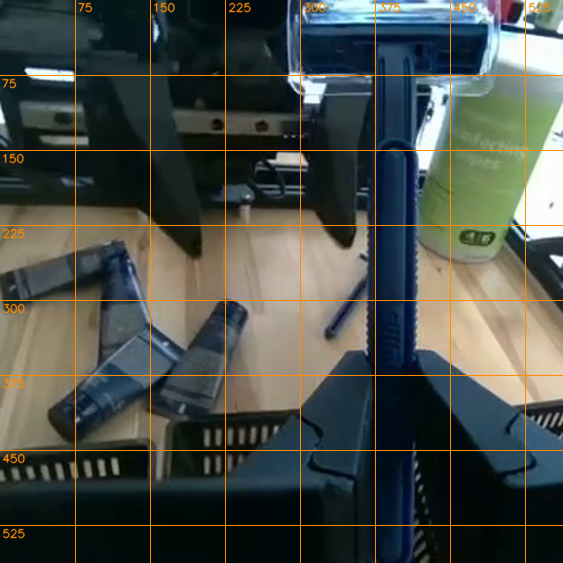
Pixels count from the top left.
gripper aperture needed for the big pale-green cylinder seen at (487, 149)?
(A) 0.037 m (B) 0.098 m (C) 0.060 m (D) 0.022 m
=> B
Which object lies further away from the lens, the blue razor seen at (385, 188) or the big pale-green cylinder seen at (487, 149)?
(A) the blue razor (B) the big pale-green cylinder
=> B
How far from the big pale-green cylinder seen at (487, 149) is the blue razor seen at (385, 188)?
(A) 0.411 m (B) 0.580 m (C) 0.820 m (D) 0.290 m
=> A
